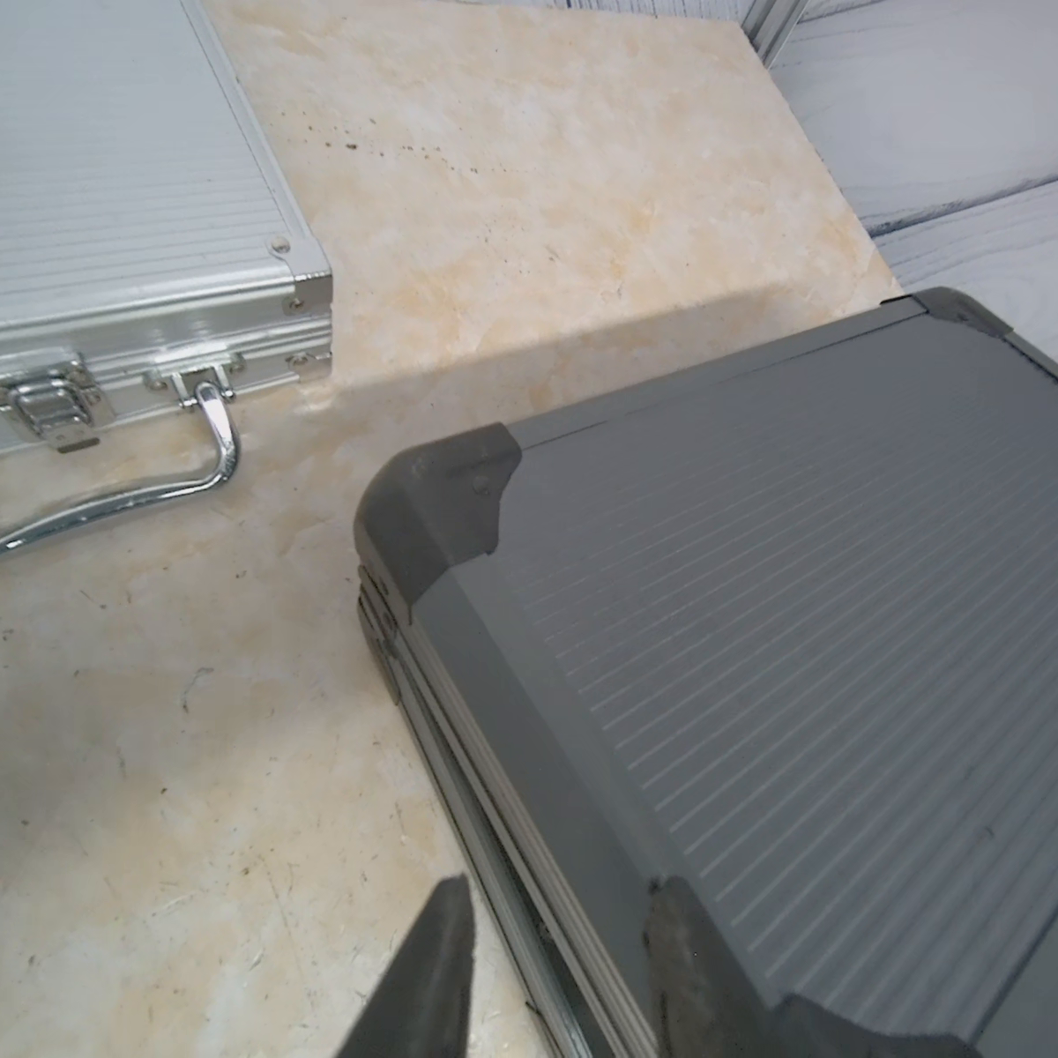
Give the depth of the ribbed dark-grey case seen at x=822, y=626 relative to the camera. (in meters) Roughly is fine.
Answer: Close to 0.17 m.
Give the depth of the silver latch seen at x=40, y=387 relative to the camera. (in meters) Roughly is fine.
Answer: Close to 0.20 m.
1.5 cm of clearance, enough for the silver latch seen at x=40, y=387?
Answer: No
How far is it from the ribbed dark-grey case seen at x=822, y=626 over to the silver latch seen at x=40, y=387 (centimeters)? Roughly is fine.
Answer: Roughly 26 cm.
